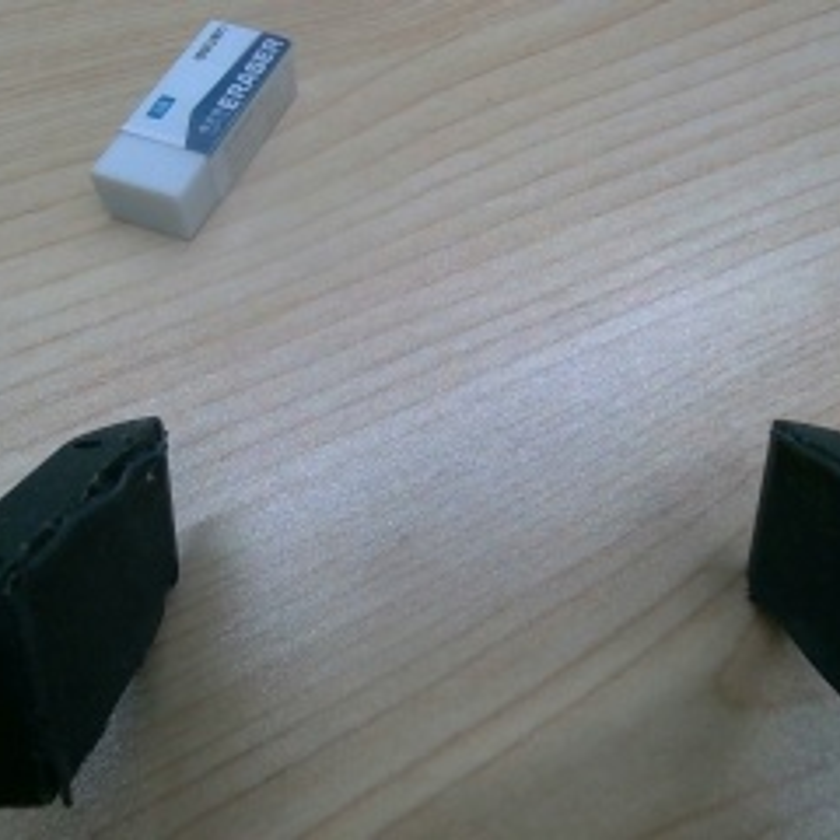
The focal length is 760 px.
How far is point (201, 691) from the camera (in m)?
0.10
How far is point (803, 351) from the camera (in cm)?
11.9
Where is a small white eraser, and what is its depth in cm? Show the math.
Position in the image: (169, 166)
Endpoints: (151, 92), (248, 160)
Size in pixels = √((248 − 151)² + (160 − 92)²) = 118 px
True size ≈ 1.9 cm
Depth = focal length × true size ÷ size in pixels = 760 × 1.9 ÷ 118 = 12.2 cm
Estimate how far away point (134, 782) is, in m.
0.09
